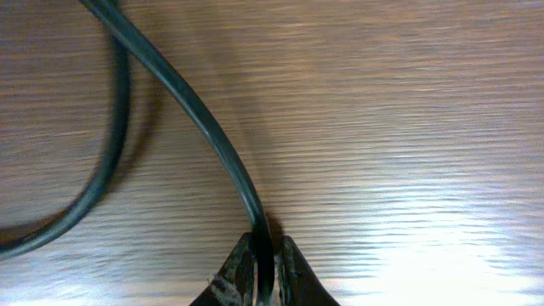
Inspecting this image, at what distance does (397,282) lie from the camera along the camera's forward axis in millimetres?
102

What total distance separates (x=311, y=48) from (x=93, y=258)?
0.11 meters

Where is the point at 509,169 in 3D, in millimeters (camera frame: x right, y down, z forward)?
(84, 6, 95)

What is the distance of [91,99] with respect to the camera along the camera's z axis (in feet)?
0.30

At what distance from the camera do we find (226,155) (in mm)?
89

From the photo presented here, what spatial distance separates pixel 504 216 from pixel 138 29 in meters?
0.14

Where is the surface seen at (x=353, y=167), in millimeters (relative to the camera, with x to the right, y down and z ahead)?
(29, 6, 95)

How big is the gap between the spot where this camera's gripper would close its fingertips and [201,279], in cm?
2.8

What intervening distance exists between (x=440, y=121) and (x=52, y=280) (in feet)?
0.49

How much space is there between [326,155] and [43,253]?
4.25 inches

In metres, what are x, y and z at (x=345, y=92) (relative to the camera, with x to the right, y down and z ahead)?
(0.025, -0.020, 0.091)

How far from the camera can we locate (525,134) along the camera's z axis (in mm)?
94

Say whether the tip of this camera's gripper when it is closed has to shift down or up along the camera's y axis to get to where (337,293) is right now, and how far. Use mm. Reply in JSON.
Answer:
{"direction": "down", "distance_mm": 18}

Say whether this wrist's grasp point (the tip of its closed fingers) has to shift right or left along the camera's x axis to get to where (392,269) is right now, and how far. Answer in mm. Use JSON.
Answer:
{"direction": "right", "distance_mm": 45}

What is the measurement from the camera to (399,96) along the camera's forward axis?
0.301 feet

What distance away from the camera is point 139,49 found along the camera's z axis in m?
0.08

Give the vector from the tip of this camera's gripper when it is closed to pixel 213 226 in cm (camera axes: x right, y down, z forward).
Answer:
(-2.0, -0.8, 0.3)

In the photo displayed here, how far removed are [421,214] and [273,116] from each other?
0.06 metres

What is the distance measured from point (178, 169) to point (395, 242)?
0.268 ft

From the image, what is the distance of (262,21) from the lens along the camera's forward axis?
88mm

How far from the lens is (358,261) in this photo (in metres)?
0.10

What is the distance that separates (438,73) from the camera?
0.297 ft
